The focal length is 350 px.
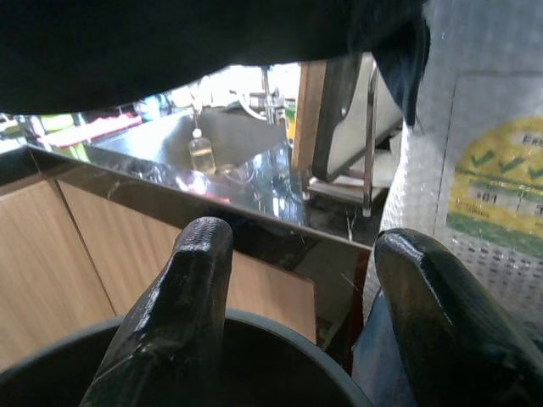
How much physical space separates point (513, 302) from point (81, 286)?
4.158ft

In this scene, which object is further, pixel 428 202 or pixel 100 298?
pixel 100 298

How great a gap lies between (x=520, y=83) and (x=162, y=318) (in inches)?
6.87

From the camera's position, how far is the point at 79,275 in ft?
3.876

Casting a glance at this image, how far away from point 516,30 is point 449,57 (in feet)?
0.099

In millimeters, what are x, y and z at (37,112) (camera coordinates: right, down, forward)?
(-93, -35, 133)

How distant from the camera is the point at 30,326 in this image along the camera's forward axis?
108.6 centimetres

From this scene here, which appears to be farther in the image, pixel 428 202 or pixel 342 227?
pixel 342 227

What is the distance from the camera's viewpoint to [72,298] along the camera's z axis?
45.35 inches

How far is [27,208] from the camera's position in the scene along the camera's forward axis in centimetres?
102.3

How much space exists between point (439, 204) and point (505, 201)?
0.039m

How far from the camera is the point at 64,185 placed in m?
1.004

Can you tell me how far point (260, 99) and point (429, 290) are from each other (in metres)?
1.032

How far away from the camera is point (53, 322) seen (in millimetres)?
1113

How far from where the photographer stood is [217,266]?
7.7 centimetres

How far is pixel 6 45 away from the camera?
9.8 cm

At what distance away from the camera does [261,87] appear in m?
1.022

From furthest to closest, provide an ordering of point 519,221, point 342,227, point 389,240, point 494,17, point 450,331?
point 342,227, point 519,221, point 494,17, point 389,240, point 450,331

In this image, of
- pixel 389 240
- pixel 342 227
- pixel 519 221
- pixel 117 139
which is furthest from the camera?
pixel 117 139

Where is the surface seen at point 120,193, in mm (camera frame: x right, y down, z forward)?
(-379, -21, 836)

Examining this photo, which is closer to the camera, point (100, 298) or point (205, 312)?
point (205, 312)

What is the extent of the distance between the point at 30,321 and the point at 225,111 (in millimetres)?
921

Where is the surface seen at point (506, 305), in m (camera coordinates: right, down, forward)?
(0.153, 0.069, 0.227)
